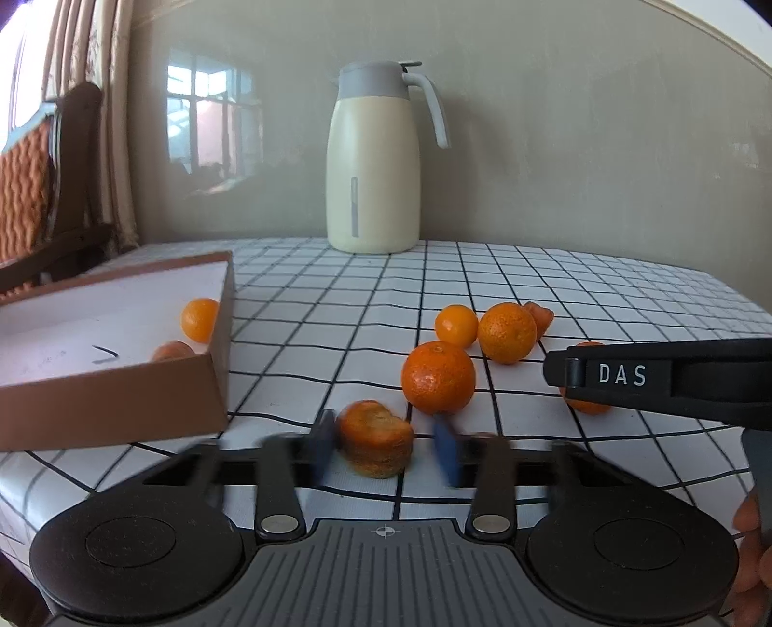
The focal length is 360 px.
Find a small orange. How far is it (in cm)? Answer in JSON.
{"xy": [438, 373], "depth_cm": 17.5}
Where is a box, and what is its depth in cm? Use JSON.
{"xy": [87, 316], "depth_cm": 28.4}
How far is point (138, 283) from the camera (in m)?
0.297
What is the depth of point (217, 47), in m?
0.468
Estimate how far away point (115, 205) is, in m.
0.578
